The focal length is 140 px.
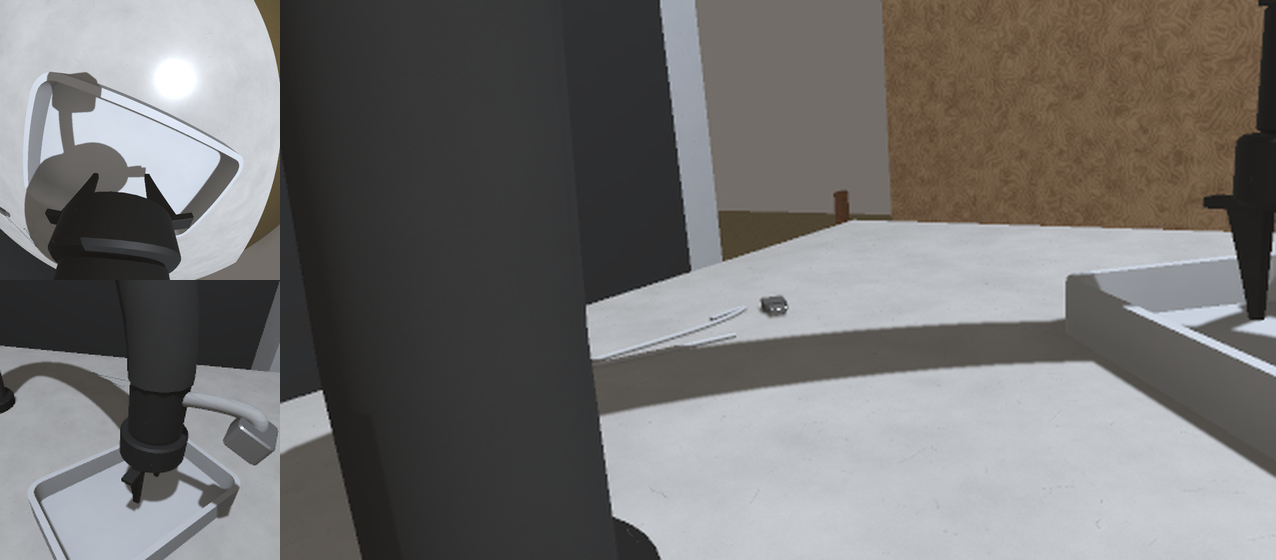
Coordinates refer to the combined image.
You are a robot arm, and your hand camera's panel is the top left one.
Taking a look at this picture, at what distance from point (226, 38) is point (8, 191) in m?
0.407

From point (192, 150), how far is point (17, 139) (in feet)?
0.732

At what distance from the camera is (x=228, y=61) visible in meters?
0.124

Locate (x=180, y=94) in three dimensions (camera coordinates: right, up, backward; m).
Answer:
(0.042, 0.046, -0.137)

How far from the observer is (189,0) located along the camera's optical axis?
96mm

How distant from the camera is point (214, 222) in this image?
0.232m

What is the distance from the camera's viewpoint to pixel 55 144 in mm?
144

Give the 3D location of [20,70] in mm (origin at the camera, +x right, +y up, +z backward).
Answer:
(-136, 81, -110)

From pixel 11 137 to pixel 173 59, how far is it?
0.220 metres

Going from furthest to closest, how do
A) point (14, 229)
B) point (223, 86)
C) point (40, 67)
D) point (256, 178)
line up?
point (14, 229) > point (256, 178) > point (223, 86) > point (40, 67)

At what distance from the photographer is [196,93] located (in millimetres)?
137

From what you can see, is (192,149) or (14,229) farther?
(14,229)

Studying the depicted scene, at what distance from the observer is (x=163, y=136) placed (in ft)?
0.491

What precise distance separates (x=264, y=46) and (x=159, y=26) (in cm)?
15.6

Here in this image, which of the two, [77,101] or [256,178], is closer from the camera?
[77,101]

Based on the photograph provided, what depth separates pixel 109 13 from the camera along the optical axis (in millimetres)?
100

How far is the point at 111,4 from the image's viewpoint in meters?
0.096
